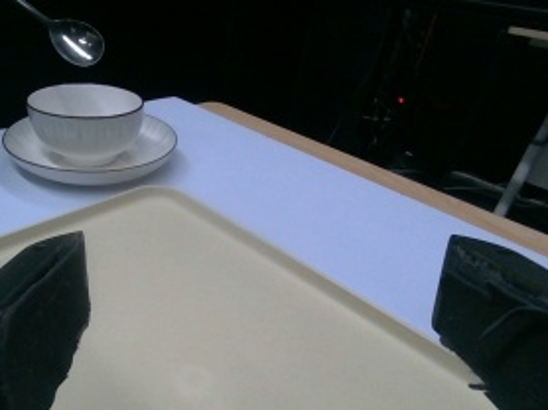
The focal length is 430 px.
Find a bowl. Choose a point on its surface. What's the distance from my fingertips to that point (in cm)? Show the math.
Where the fingertips would meet: pixel (252, 261), depth ≈ 11.2 cm
Bowl: pixel (103, 103), depth ≈ 47.7 cm
Forward = object depth - fingertip depth = 47.7 - 11.2 = 36.5 cm
Right of the fingertips ≈ -13.6 cm
Down from the fingertips ≈ -15.4 cm
Distance = √(forward² + right² + down²) = √(36.5² + (-13.6)² + (-15.4)²) = 41.9 cm
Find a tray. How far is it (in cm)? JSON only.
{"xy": [245, 371], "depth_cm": 26.2}
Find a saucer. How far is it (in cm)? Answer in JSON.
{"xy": [146, 154], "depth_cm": 47.2}
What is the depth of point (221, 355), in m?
0.270
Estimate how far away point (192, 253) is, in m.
0.354
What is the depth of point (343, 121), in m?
1.585
